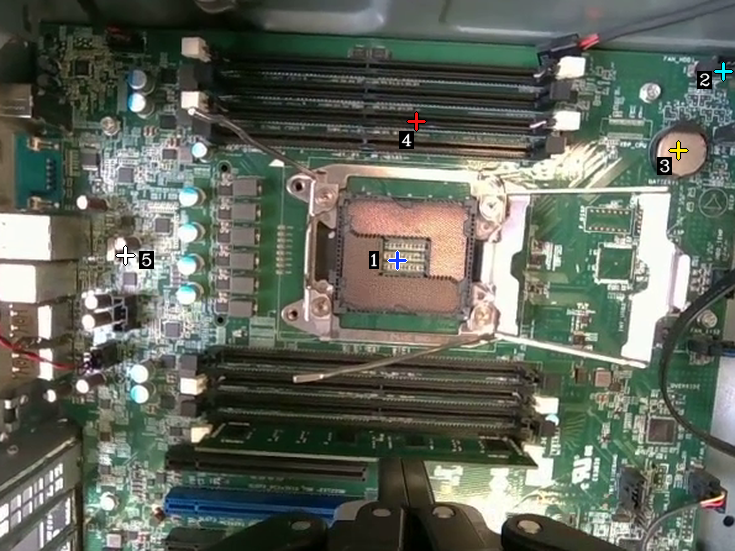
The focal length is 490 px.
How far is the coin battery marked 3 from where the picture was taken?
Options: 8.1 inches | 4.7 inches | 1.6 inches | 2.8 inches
8.1 inches
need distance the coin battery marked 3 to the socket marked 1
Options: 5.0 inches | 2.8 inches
5.0 inches
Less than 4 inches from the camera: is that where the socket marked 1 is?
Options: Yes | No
No
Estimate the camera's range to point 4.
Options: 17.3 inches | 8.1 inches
8.1 inches
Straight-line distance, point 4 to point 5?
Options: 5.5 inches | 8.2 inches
5.5 inches
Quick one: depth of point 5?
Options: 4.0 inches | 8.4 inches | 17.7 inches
8.4 inches
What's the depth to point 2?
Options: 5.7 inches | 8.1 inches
8.1 inches
